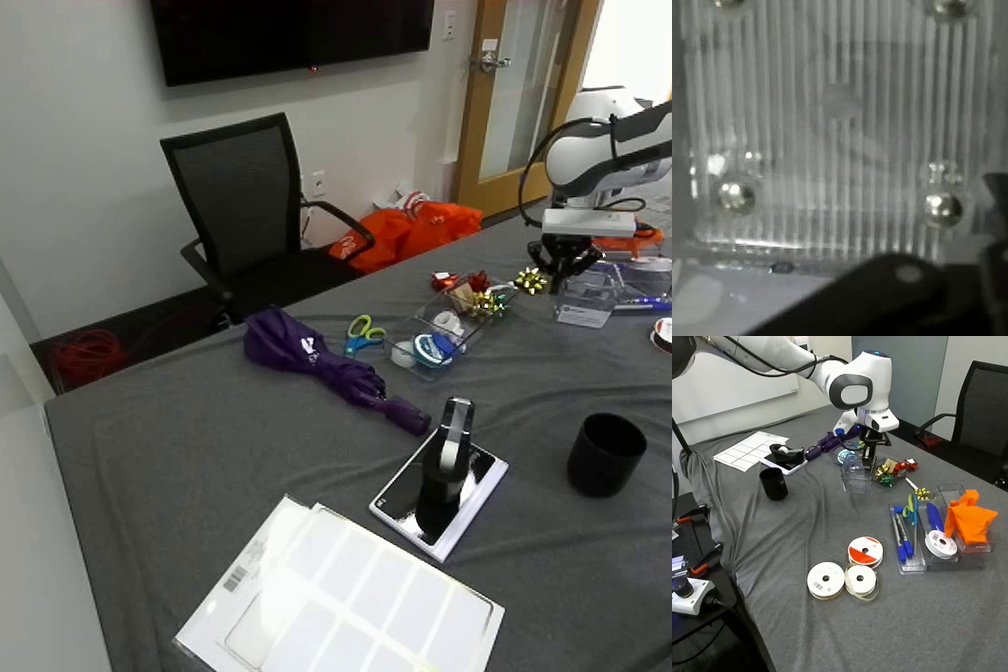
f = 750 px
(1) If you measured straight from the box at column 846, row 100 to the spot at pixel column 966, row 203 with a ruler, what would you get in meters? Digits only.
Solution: 0.039
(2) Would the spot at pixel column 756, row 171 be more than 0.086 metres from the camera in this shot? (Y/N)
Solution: Y.
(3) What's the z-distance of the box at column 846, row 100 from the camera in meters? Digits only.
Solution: 0.177
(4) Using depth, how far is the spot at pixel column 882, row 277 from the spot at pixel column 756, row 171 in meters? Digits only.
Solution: 0.074
